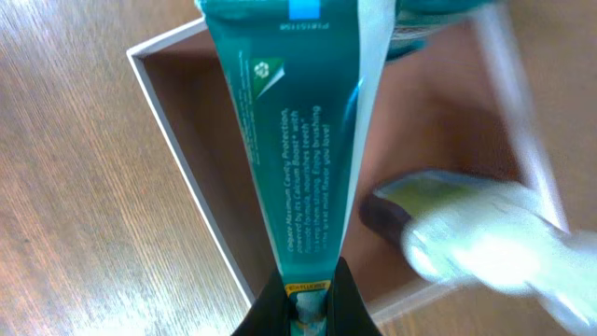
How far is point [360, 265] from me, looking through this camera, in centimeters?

That's 26.8 cm.

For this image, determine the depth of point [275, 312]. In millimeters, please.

About 64 mm from the camera.

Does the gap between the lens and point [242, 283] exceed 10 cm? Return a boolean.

True

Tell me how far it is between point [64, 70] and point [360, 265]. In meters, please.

0.290 m

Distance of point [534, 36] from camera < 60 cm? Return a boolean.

True

